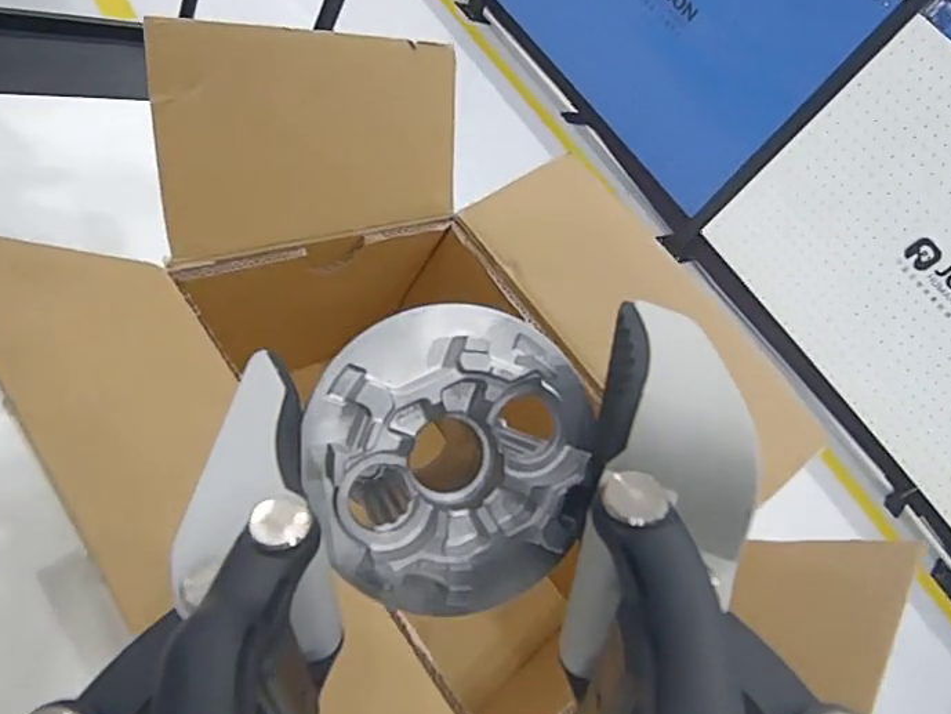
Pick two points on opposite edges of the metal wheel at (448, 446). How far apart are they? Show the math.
Physical size ≈ 5.4 cm
Edges: (448, 303), (448, 616)
Size in the image = 616 − 303 = 313 px
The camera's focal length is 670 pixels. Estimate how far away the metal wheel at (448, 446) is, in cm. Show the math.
Depth = focal length × physical size / size in the image = 670 × 5.4 / 313 = 11.6 cm
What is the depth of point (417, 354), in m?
0.118
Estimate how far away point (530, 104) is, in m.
2.564
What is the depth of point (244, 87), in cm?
36.5
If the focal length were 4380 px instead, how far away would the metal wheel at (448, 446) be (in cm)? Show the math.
Depth = focal length × physical size / size in the image = 4380 × 5.4 / 313 = 75.6 cm
